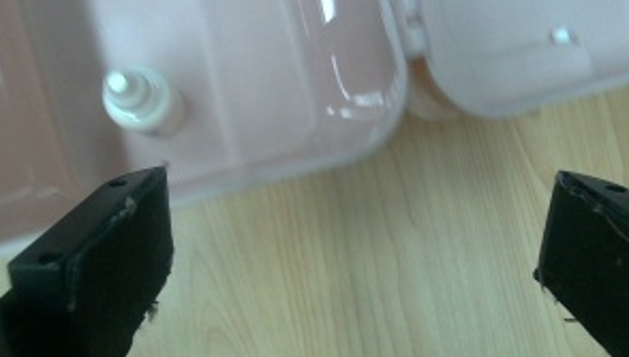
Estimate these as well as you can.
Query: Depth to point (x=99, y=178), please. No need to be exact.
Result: 25 cm
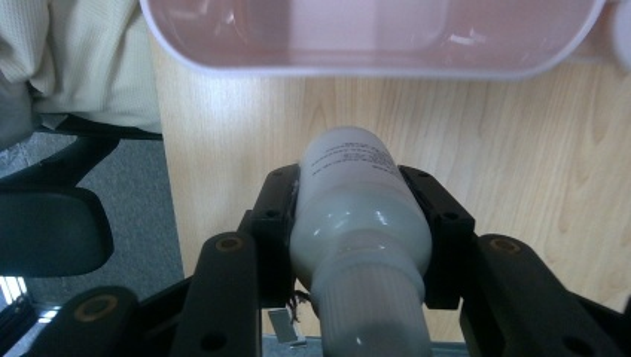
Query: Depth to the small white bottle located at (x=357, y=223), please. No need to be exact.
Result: 7 cm
